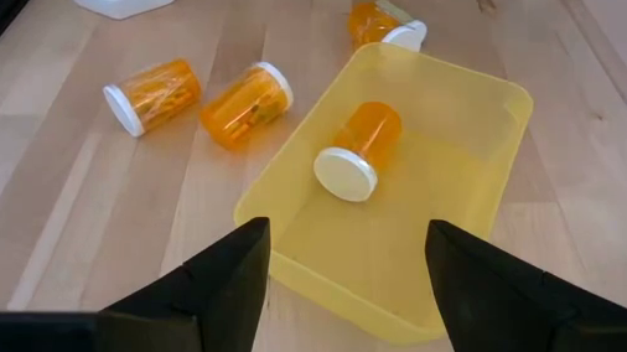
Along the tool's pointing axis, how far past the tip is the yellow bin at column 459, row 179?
around 193 millimetres
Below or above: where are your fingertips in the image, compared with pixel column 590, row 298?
above
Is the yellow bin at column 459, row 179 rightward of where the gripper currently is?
yes
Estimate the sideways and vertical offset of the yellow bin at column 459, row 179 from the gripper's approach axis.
right by 102 millimetres; down by 56 millimetres
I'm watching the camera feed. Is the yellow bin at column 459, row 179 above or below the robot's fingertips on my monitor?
above
